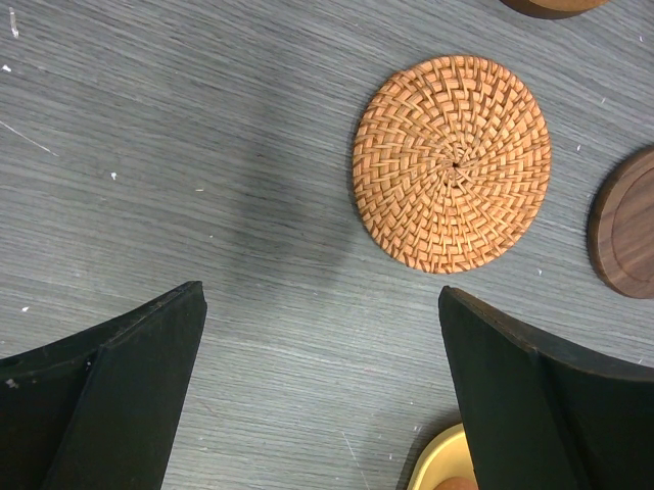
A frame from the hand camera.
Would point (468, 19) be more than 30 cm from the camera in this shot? No.
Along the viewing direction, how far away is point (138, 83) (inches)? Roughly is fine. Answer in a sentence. Along the camera's viewing axis, point (138, 83) is 7 in out.
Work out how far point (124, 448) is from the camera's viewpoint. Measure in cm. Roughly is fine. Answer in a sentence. Point (124, 448) appears at a camera distance of 9 cm.
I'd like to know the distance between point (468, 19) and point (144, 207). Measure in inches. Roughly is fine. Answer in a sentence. The vector from point (468, 19) to point (144, 207) has a length of 7 in.
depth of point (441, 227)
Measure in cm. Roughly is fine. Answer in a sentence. Measured from the camera, point (441, 227) is 20 cm away.
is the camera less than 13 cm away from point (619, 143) No.
